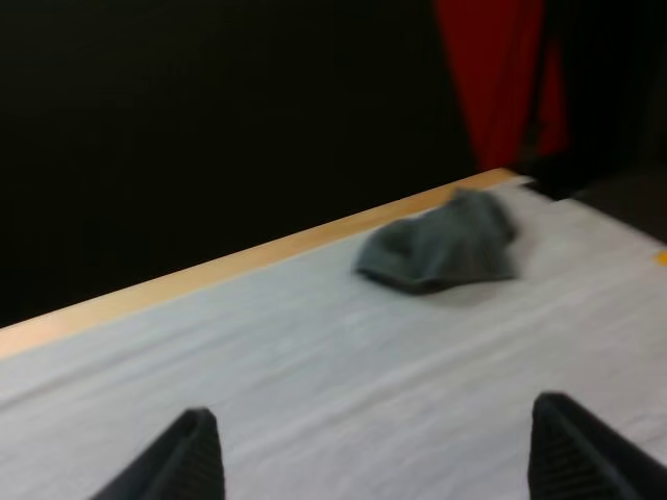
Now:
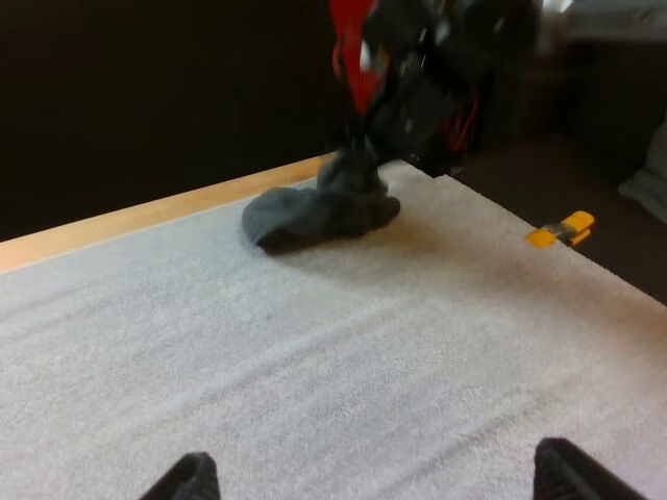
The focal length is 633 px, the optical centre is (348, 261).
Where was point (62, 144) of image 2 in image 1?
[197, 196]
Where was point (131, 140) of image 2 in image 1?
[258, 188]
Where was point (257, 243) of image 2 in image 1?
[375, 274]
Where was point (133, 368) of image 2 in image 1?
[260, 393]
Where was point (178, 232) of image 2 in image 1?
[300, 268]
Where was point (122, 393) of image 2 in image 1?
[250, 416]
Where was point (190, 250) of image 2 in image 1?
[310, 284]
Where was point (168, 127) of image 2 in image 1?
[290, 174]
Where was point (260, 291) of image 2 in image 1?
[376, 319]
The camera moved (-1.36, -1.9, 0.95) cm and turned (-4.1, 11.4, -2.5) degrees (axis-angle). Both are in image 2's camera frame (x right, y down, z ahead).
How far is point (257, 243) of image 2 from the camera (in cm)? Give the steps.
Match in image 1: (375, 274)
Lens distortion: small
With the camera's turn undone = (375, 274) rotated by (4.1, -11.4, 2.5) degrees = (249, 227)
Parallax in y = 227 - 243 = -16 px
Pixels from centre = 227 - 261 = -34 px
Depth = (focal length * move down - pixels from centre * move ahead) / parallax = (633 * (-1.9) - (-34) * 0.95) / (-16) = (-1202.7 - (-32.3)) / (-16) = -1170.4 / (-16) = 73.2 cm
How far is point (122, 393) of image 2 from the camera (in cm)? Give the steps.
Match in image 1: (250, 416)
Lens distortion: small
With the camera's turn undone = (250, 416) rotated by (4.1, -11.4, 2.5) degrees = (112, 368)
Parallax in y = 368 - 393 = -25 px
Pixels from centre = 368 - 261 = 107 px
Depth = (focal length * move down - pixels from centre * move ahead) / parallax = (633 * (-1.9) - 107 * 0.95) / (-25) = (-1202.7 - 101.65) / (-25) = -1304.35 / (-25) = 52.2 cm
